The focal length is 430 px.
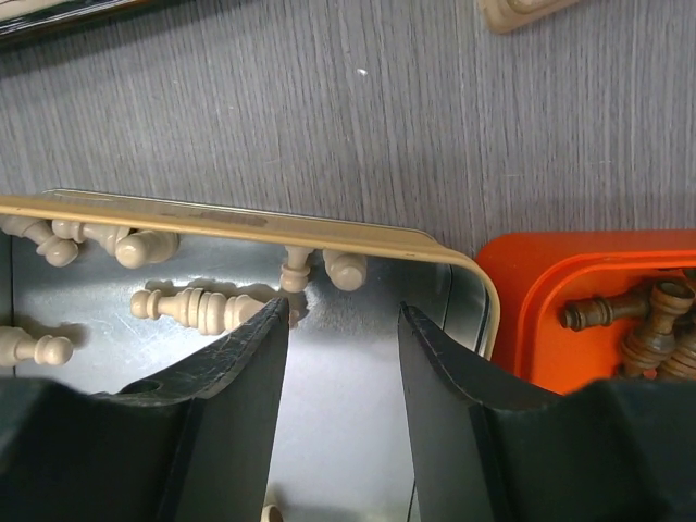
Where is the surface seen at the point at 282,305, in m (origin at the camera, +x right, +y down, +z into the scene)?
(-0.022, 0.015, 0.142)

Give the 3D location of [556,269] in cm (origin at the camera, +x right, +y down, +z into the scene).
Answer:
(6.7, 0.3, 13.7)

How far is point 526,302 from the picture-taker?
0.138m

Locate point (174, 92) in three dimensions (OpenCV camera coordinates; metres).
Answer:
(-0.069, -0.066, 0.165)

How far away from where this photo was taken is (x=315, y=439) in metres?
0.197

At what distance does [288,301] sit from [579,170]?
0.135 metres

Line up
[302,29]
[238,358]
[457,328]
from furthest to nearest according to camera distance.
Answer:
[457,328]
[302,29]
[238,358]

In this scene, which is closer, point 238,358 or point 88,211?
point 238,358

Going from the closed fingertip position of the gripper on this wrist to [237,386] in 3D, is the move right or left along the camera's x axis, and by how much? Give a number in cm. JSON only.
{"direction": "left", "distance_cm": 1.9}

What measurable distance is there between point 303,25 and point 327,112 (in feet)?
0.110

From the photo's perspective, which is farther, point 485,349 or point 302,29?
point 302,29

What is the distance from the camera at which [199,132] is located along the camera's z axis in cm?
16.9

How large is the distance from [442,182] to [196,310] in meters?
0.112

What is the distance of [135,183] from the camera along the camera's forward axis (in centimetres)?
17.1

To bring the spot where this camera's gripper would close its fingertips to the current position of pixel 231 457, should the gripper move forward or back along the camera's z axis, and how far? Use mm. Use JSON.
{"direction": "back", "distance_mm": 70}

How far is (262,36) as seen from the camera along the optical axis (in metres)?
0.163

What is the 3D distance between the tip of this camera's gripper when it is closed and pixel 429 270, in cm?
5.2

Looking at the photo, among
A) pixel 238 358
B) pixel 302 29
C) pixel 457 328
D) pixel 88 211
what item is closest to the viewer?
pixel 238 358

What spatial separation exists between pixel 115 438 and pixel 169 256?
13.3 cm

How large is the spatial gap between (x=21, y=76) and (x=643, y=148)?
25.4 cm

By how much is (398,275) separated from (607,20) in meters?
0.134

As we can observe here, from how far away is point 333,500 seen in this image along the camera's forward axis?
0.204 metres

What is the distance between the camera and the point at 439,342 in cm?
10.6

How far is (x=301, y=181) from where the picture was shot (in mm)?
176

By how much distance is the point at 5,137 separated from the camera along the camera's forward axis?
0.165 meters

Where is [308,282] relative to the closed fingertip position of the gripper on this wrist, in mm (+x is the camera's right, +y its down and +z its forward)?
(-15, -9, 31)

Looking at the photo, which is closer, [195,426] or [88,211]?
[195,426]
